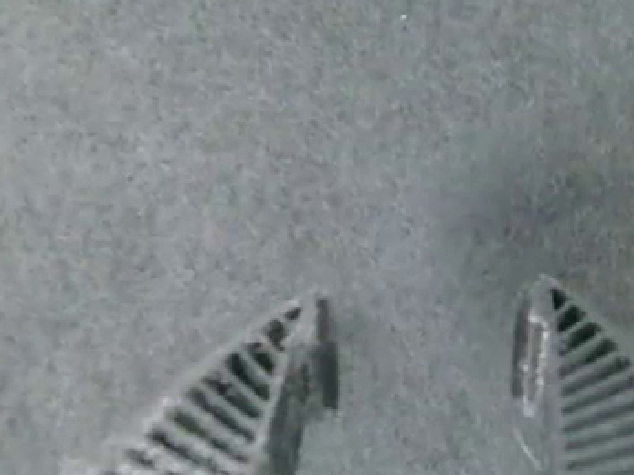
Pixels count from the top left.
Can you tell how far the spot at x=444, y=198 is from the camera? Use centimetres. Reply in plain English.
Close to 16.4 centimeters.
As seen in the photo, which lies farther from the camera: the spot at x=479, y=437 or the spot at x=97, y=154? Reply in plain English.
Probably the spot at x=97, y=154.
What is the distance between the camera and the spot at x=112, y=179? Use centimetres. Reply in plain English.
Roughly 18.3 centimeters.
What's the range from the camera to the spot at x=97, y=147? Use centimetres. Reply in plain English.
About 18.4 centimeters.
what is distance between the spot at x=97, y=154 and the spot at x=92, y=30
Use centimetres. Reply in plain English.
I'd say 2.8 centimeters.
need distance the spot at x=444, y=198 to the spot at x=112, y=179
Use centimetres. Reply in plain English.
7.1 centimeters
Estimate the distance between the camera and the spot at x=92, y=30. Use centimetres. Reply in plain English.
I'd estimate 18.8 centimeters.
